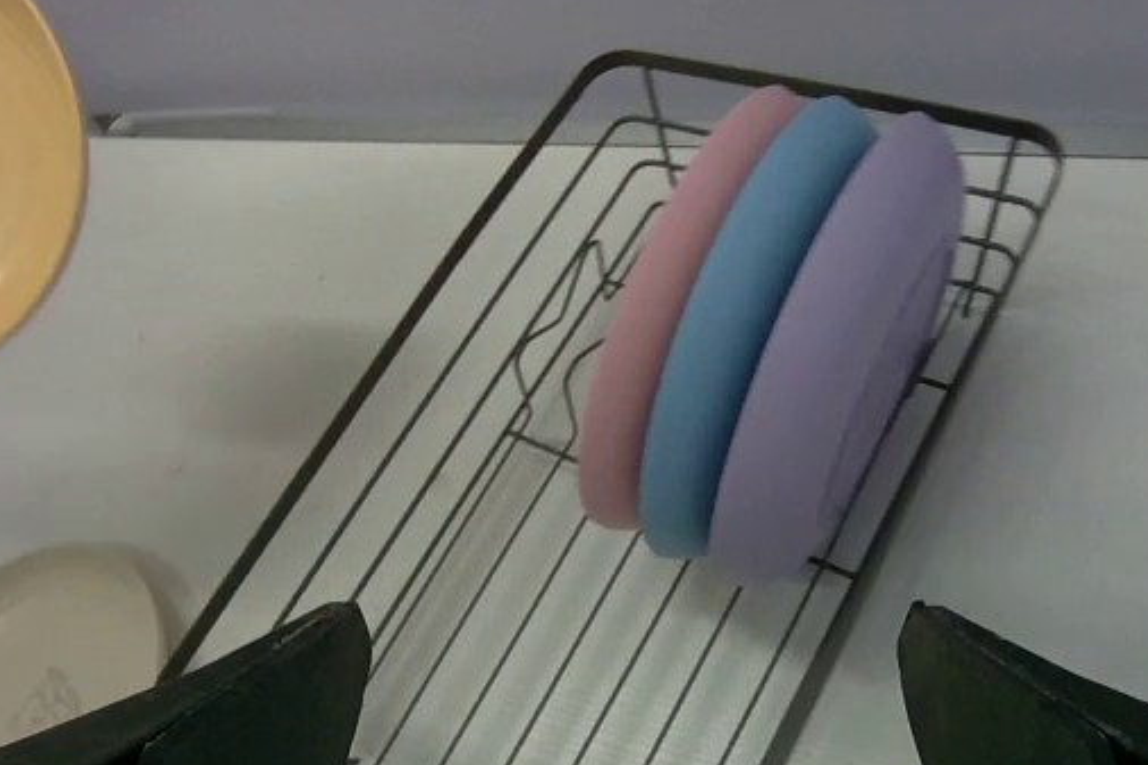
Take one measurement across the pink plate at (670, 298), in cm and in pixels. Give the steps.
Real size ≈ 16.7 cm
Opposite edges: (588, 515), (756, 90)
Apparent size = √((756 − 588)² + (515 − 90)²) = 457 px
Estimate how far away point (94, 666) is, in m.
0.528
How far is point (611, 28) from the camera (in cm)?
56.1
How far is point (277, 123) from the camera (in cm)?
71.9
